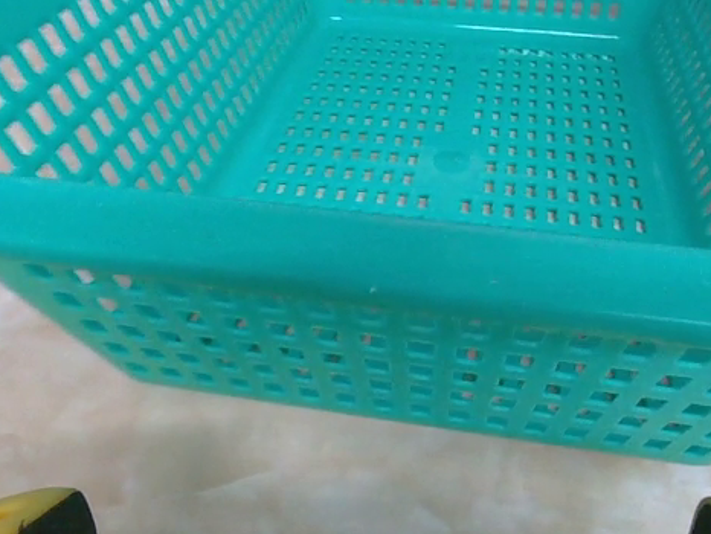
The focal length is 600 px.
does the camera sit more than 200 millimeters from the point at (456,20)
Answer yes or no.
yes
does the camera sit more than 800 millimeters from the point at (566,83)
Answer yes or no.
no
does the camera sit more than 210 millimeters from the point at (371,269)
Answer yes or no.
no
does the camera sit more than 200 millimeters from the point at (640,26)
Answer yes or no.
yes
